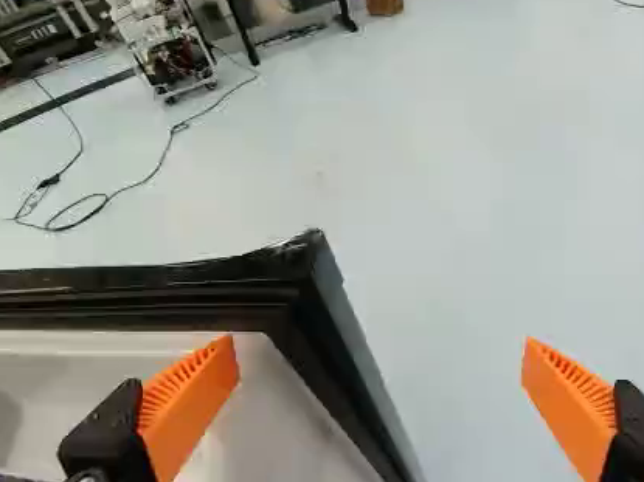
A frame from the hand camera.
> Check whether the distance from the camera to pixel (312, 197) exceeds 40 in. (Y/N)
Y
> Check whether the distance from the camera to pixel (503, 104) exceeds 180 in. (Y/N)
N
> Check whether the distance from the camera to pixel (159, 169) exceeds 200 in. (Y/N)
N
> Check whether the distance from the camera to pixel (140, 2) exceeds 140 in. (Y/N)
N
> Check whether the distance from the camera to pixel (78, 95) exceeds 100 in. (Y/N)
Y
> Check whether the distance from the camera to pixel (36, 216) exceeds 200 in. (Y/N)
N
